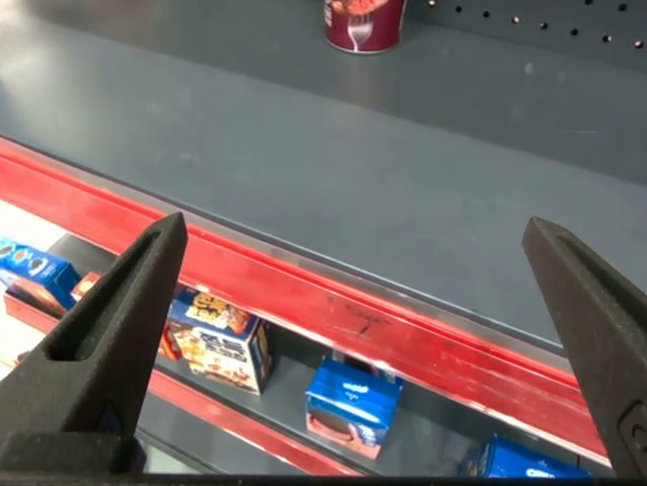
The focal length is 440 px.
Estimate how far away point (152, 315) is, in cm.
9.9
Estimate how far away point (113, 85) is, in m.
0.351
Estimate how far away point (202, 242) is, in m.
0.271
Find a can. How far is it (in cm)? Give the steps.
Position in the image: (363, 20)
Edge pixels: (326, 27), (401, 27)
Apparent size = 401 - 326 = 75 px
True size: about 6.7 cm
Distance from the camera = focal length * true size / apparent size = 440 * 6.7 / 75 = 39.3 cm
